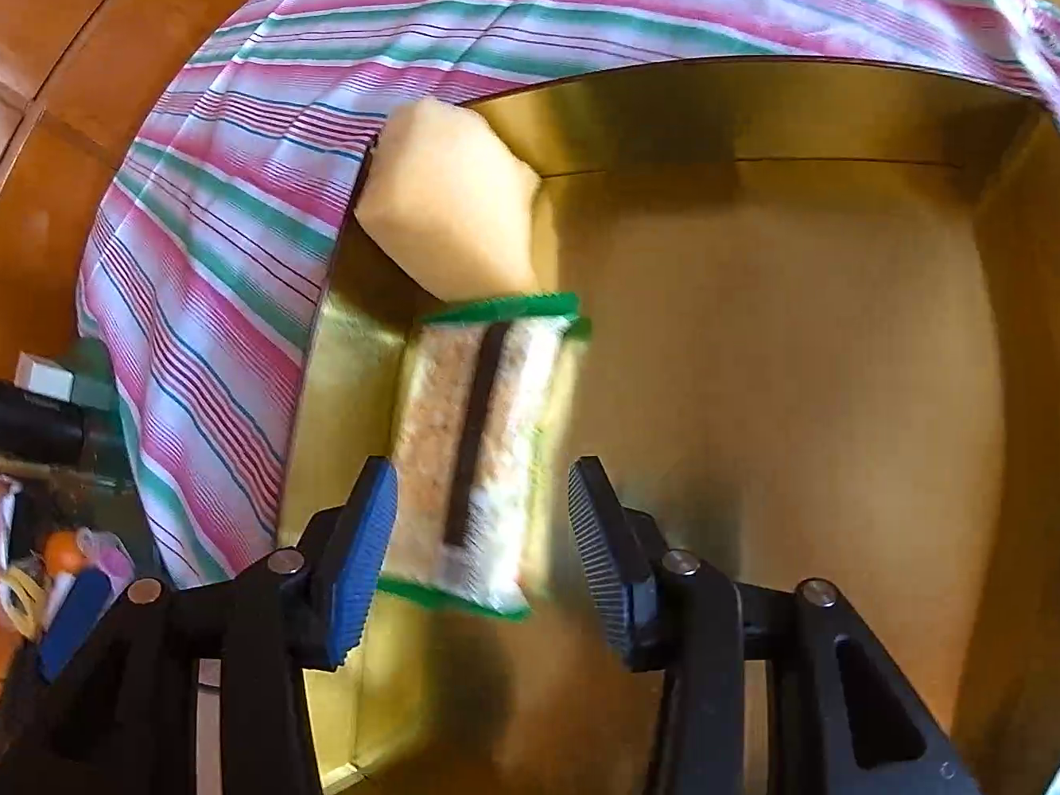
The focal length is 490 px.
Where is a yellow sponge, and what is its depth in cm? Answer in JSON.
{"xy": [445, 203], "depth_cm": 14.6}
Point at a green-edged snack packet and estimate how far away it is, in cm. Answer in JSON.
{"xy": [472, 407], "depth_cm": 15.4}
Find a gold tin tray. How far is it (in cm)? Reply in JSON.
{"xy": [856, 364], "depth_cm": 12.7}
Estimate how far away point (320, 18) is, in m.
0.355
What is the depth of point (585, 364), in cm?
16.8
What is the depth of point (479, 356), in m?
0.160
